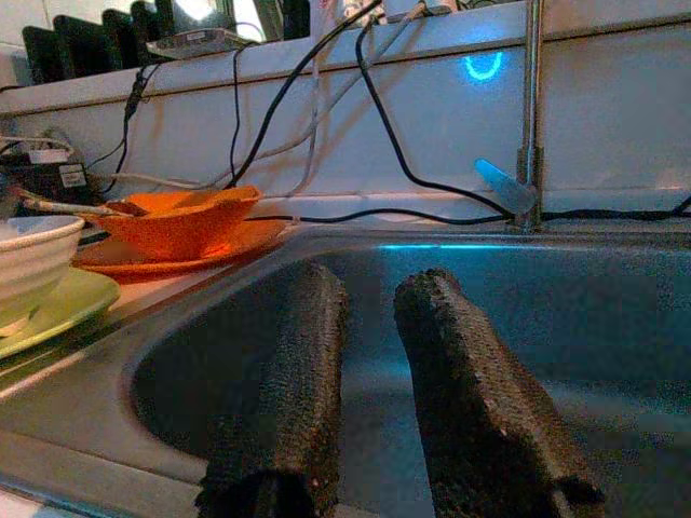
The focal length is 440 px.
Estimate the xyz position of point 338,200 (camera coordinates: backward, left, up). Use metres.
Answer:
(-0.567, 0.010, 0.070)

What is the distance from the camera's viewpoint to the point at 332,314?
8.1 cm

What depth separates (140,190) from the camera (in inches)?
27.29

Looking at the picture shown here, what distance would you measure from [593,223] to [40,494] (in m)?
0.494

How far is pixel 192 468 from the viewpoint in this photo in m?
0.163

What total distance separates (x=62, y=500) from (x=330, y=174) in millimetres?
474

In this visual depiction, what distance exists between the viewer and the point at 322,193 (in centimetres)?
58.5

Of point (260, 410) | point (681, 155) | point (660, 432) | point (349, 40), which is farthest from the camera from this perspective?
point (349, 40)

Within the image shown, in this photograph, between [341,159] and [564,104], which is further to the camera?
[341,159]

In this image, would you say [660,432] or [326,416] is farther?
[660,432]

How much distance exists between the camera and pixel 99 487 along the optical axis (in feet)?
0.483

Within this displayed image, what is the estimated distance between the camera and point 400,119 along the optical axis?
20.38 inches

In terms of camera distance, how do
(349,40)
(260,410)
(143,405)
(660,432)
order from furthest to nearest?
(349,40)
(660,432)
(143,405)
(260,410)

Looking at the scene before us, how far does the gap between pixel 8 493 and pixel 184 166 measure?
0.566 m

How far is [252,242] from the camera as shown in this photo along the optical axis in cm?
45.6

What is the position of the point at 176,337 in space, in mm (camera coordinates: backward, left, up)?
(-299, 118, -58)

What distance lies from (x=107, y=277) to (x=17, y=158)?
462mm

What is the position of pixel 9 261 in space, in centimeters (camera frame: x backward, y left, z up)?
(-23.8, 18.7, -0.5)

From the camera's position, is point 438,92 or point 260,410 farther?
point 438,92

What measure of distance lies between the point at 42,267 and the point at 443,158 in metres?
0.406

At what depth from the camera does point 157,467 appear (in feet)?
0.526

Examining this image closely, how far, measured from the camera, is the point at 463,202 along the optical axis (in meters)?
0.503

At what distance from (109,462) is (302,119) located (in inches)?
18.87
